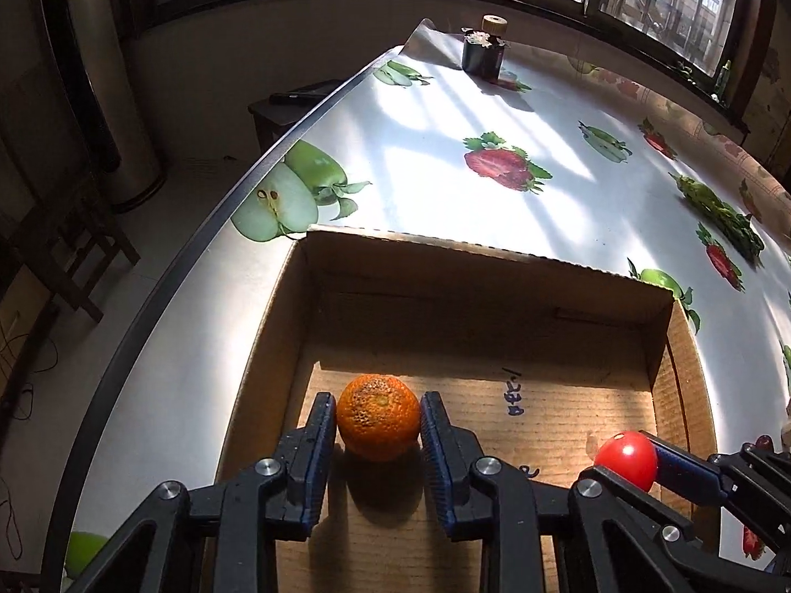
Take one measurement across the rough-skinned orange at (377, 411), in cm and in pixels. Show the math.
Real size ~ 3.1 cm
Edges: (376, 461), (379, 374)
Apparent size = sqrt((379 - 376)**2 + (461 - 374)**2) = 87 px
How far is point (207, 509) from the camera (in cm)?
6.3
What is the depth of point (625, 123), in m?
0.35
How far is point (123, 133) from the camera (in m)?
1.05
